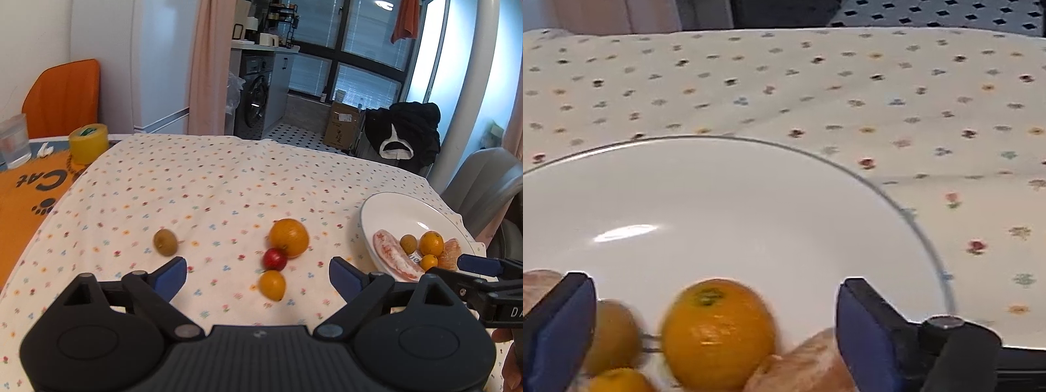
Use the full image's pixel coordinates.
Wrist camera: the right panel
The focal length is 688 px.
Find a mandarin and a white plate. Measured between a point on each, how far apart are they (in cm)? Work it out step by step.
Mandarin: pixel (717, 338), depth ~ 20.5 cm
White plate: pixel (878, 218), depth ~ 23.9 cm
Gap in the image plane ~ 6.6 cm
Depth gap = 23.9 - 20.5 = 3.4 cm
Distance = sqrt(gap in the image plane**2 + depth gap**2) = sqrt(6.6**2 + 3.4**2) = 7.4 cm
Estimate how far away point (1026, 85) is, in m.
0.36
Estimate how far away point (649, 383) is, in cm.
21.0
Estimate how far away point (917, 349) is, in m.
0.09
